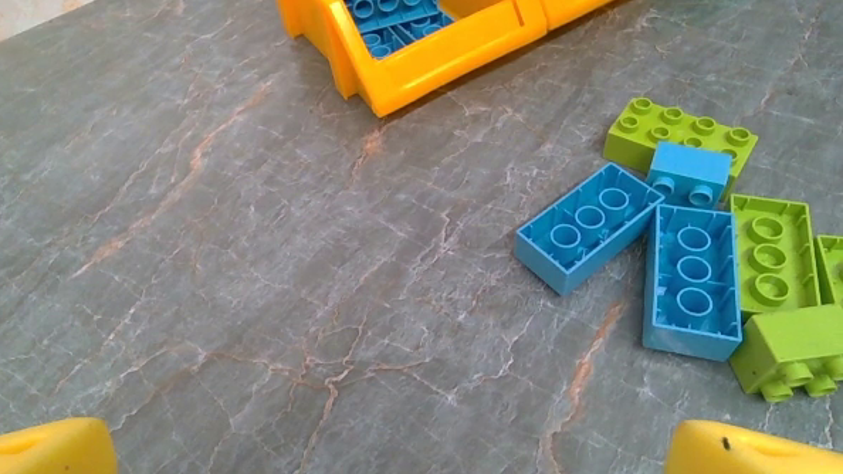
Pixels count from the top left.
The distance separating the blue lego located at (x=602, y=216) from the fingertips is 7.6 in.
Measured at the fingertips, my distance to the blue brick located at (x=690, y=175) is 8.5 in.
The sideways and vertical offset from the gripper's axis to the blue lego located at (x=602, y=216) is 3.8 in right and 1.1 in down.
